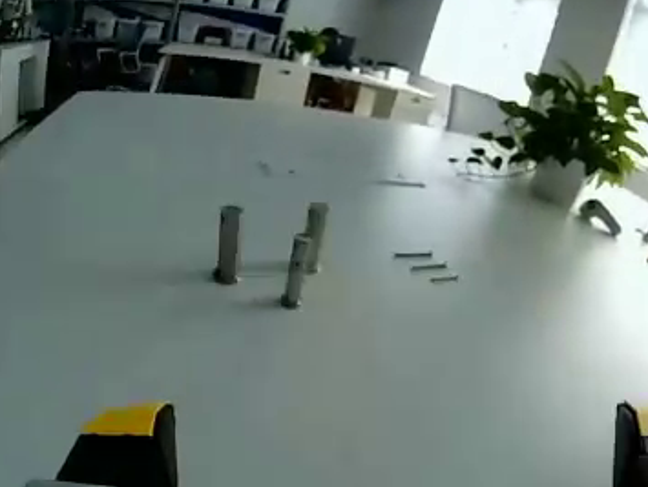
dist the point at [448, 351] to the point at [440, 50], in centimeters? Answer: ~431.4 cm
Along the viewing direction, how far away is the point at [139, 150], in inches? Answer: The camera is 23.3 in from the point at [139, 150].
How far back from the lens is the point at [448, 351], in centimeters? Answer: 30.2 cm.
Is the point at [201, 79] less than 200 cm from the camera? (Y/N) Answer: N.
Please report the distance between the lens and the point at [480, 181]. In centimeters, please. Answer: Looks like 83.3 cm.
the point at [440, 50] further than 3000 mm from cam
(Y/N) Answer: Y.
